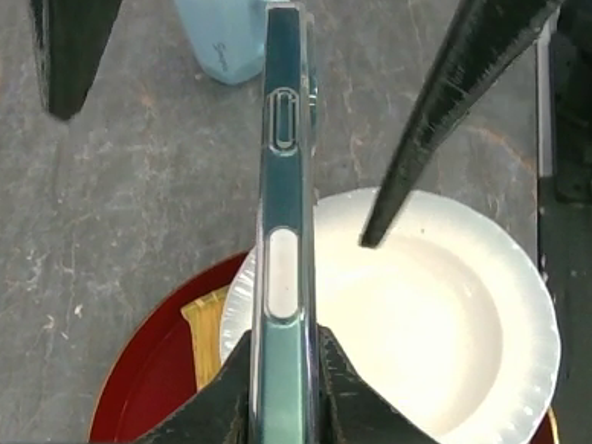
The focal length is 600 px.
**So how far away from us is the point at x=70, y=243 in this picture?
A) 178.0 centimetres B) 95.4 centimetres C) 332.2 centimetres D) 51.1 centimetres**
D

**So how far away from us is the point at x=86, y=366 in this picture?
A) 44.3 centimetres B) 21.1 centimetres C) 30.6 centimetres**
A

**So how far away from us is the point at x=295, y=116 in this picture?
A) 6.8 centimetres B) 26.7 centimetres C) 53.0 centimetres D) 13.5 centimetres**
D

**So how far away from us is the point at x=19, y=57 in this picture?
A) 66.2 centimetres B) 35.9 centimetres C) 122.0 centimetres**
A

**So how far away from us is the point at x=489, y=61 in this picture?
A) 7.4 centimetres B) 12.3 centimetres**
B

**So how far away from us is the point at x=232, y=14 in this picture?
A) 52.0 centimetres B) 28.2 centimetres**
A

